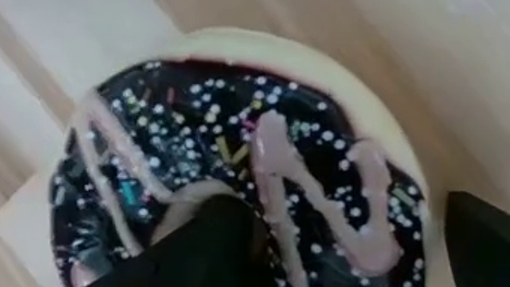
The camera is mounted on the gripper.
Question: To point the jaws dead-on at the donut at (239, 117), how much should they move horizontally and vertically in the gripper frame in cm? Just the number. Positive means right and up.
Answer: (-2.2, 2.7)

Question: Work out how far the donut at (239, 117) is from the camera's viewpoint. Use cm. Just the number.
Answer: 8.6

